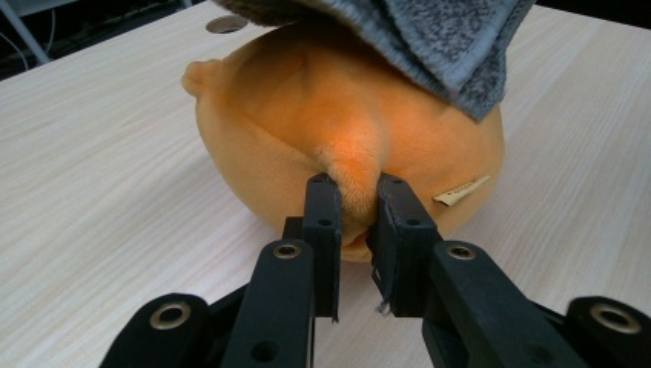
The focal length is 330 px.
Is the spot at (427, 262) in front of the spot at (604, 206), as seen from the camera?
Yes
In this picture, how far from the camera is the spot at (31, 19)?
159.4 cm
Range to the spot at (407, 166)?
10.9 cm
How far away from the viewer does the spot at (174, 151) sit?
25.2 cm
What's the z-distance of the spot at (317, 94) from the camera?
12.7 cm
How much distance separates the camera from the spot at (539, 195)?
20.7 cm
